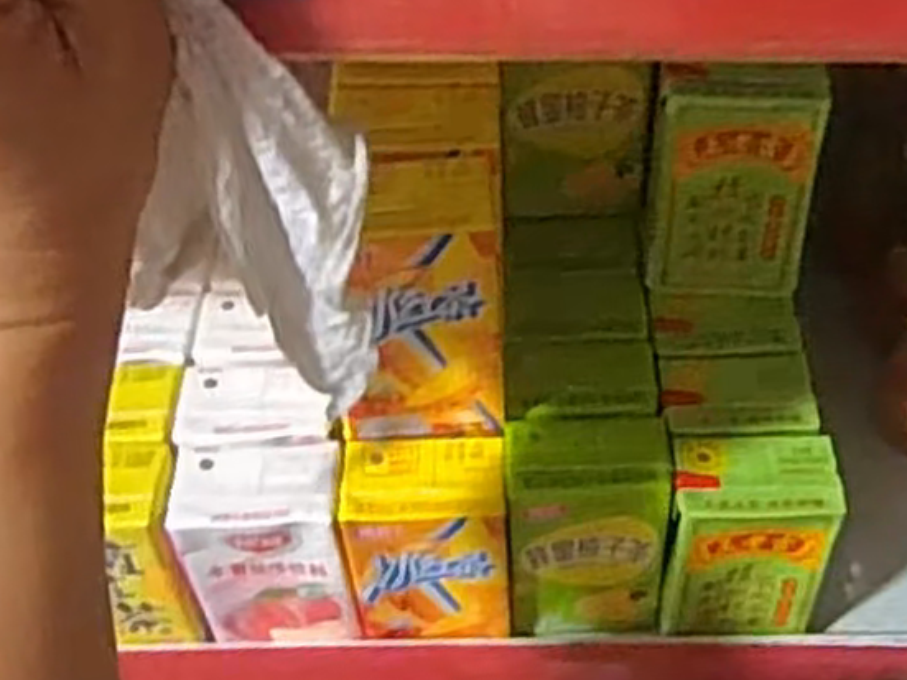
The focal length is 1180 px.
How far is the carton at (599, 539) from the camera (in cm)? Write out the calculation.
Endpoints: (568, 410), (568, 639)
Actual span: about 9.8 cm
Span in pixels = 639 - 410 = 229 px
Distance = focal length * actual span / span in pixels = 1180 * 9.8 / 229 = 50.5 cm
